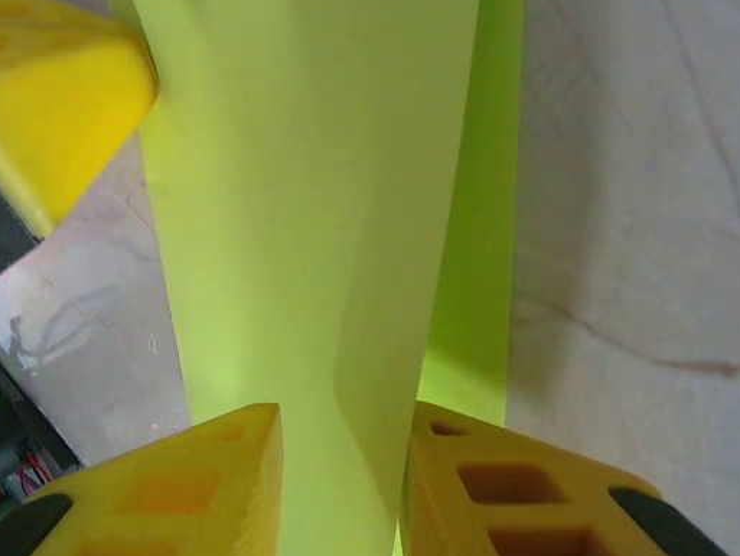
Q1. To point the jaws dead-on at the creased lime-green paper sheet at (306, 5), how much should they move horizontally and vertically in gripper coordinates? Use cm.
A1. Left by 0.5 centimeters / up by 6.4 centimeters.

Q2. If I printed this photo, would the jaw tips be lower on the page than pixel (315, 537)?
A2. No.

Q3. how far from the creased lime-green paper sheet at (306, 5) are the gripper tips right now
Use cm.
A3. About 6.8 centimeters.

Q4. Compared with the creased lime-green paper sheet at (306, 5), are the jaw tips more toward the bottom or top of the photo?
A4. Bottom.

